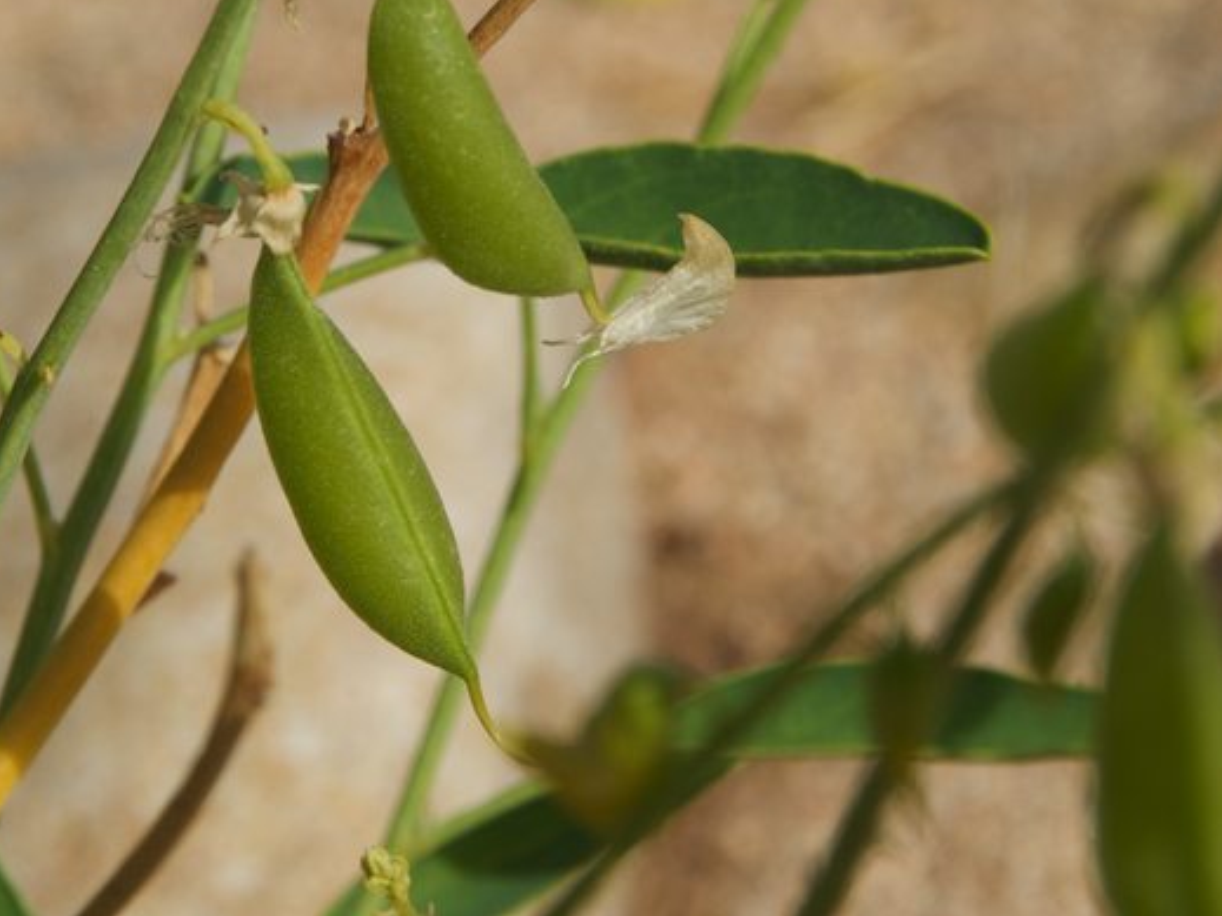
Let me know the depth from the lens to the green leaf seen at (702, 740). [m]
0.308
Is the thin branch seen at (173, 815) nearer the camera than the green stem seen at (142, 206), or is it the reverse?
green stem
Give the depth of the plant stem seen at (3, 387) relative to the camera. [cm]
27.3
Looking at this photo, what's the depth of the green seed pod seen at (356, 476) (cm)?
24.7
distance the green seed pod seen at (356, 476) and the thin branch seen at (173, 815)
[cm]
7.1
